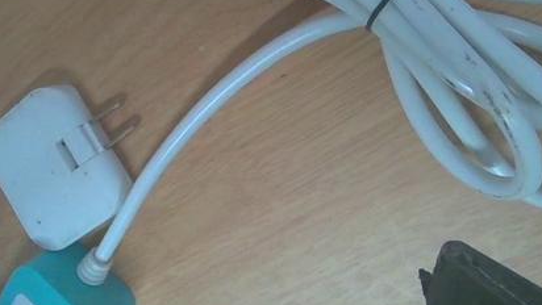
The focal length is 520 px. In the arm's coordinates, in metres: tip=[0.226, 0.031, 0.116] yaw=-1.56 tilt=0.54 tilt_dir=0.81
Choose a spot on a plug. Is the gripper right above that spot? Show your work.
Plug: pixel (65, 180)
Spot straight below the gripper: (324, 150)
Gap right in the picture: about -0.108 m
Gap up in the picture: about -0.019 m
Picture right, in the arm's axes = (cos(yaw), sin(yaw)) = (cos(-1.56), sin(-1.56)) = (0.011, -1.000)
Picture up, in the arm's axes = (-sin(yaw), cos(yaw)) = (1.000, 0.011)
Move = gap right * picture right + gap up * picture up = -0.108 * (0.011, -1.000) + (-0.019) * (1.000, 0.011) = (-0.020, 0.108) m
Target = tip + move = (0.226, 0.031) + (-0.020, 0.108) = (0.206, 0.139) m
Distance to move = sqrt((-0.020)^2 + 0.108^2) = 0.110 m
Lined up (within 0.02 m)? 0.110 >= 0.02, so no
